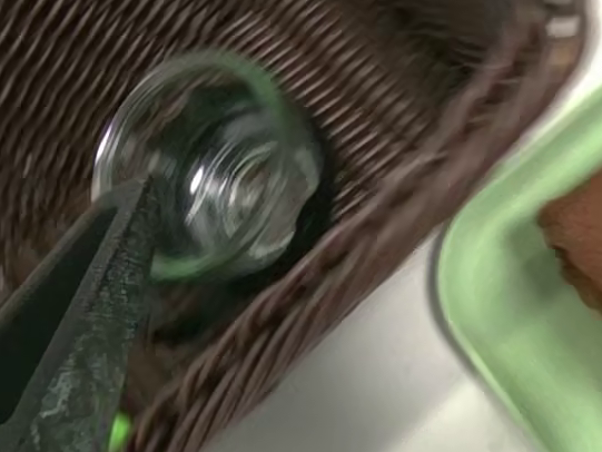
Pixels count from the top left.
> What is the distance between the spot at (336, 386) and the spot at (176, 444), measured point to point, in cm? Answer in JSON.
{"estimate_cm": 10.0}
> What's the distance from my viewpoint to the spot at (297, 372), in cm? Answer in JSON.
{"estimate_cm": 26.9}
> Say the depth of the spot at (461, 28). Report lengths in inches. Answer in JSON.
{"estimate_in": 8.9}
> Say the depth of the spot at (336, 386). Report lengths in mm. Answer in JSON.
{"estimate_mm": 260}
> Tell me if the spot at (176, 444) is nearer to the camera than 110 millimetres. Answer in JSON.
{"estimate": false}
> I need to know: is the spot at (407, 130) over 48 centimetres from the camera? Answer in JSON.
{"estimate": false}
